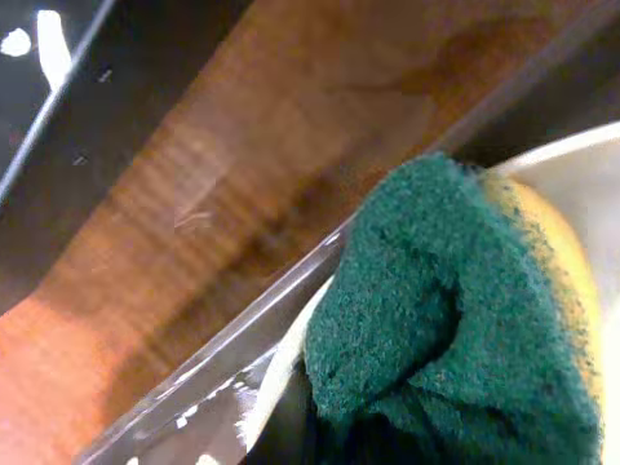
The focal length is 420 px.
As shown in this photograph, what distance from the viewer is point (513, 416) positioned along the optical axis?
66mm

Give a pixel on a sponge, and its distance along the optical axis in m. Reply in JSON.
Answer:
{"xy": [443, 322], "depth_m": 0.074}

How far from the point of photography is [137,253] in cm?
13.0

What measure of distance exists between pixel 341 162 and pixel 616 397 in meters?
0.09

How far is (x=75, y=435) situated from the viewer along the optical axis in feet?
0.56

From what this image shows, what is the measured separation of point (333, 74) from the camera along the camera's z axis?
9.4 centimetres

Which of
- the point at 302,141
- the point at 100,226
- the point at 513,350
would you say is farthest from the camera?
the point at 100,226

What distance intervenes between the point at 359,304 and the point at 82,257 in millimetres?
104

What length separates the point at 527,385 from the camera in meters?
0.07

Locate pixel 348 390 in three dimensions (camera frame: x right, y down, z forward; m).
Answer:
(0.007, 0.028, 0.074)

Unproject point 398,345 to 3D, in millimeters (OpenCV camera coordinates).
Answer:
(16, 20, 74)

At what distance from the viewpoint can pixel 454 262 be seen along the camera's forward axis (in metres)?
0.07

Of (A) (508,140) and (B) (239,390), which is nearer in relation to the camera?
(A) (508,140)

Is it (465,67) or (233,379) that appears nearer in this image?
(465,67)

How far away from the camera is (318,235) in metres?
0.11

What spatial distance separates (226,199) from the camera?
0.11 meters

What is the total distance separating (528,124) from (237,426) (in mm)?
122
